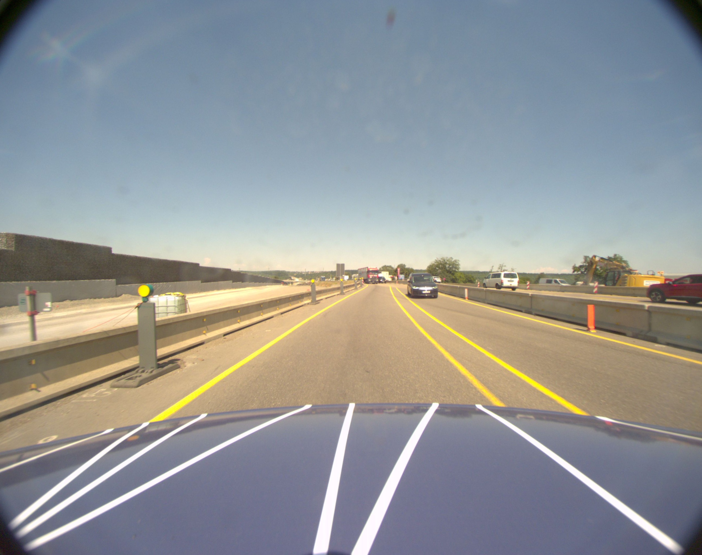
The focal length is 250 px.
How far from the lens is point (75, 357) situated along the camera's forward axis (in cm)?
349

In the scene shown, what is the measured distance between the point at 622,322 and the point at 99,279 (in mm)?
32696

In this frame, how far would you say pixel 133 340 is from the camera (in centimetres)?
399

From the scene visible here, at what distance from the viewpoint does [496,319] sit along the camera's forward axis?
9054 mm

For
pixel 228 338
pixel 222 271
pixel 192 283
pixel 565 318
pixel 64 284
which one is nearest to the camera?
pixel 228 338

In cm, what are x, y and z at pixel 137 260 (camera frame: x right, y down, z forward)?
(-2309, -218, 2649)

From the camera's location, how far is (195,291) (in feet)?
133

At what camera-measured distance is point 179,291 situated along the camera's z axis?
3505 cm

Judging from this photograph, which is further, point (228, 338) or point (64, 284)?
point (64, 284)

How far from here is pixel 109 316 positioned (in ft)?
43.0

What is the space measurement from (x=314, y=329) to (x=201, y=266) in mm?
43477

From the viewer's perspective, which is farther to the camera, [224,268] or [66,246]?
[224,268]

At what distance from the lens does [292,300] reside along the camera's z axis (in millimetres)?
12371

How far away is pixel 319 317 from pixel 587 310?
883cm

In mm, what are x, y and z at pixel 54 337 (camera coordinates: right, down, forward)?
(-10069, 1929, 8325)

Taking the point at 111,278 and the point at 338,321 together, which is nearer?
the point at 338,321

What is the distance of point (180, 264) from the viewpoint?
118 ft

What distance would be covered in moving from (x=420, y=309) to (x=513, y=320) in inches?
162

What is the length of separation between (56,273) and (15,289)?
123 inches

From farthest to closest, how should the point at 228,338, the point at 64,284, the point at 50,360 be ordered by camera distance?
the point at 64,284, the point at 228,338, the point at 50,360

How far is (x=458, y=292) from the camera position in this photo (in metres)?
17.8

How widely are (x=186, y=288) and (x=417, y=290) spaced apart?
35.4 metres

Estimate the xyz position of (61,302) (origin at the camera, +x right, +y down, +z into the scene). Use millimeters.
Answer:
(-21132, 1621, 17907)
